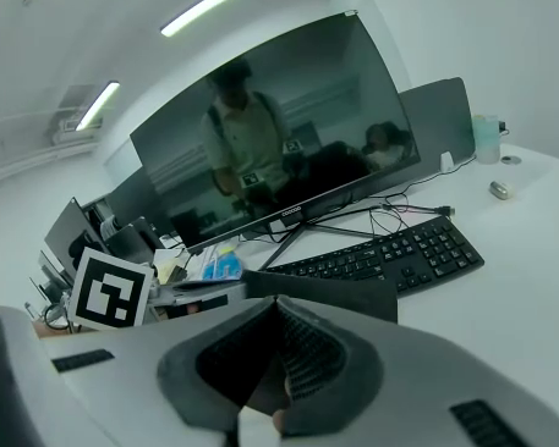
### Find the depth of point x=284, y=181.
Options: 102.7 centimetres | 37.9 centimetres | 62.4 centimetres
37.9 centimetres

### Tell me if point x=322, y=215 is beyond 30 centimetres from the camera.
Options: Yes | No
Yes

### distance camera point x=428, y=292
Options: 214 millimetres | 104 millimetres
214 millimetres

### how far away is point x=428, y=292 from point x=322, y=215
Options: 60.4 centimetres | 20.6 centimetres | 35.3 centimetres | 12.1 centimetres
35.3 centimetres

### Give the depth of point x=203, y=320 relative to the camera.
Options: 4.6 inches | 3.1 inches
3.1 inches

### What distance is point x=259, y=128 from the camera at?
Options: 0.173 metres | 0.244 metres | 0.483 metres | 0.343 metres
0.343 metres

